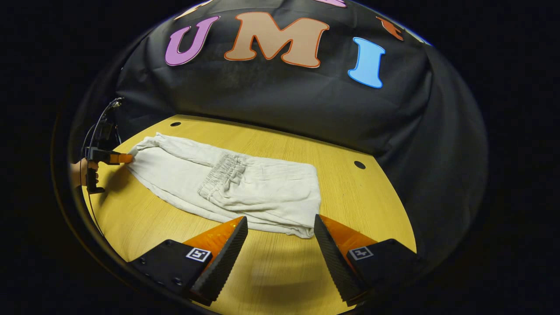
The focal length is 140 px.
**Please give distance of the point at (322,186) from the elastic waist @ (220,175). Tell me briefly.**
Estimated: 26.2 centimetres.

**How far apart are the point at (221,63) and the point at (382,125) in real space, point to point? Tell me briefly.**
Around 76.0 centimetres, point to point.

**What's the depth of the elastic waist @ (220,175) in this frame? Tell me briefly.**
Close to 26.8 centimetres.

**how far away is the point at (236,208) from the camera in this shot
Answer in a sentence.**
The camera is 23.4 centimetres from the point at (236,208).

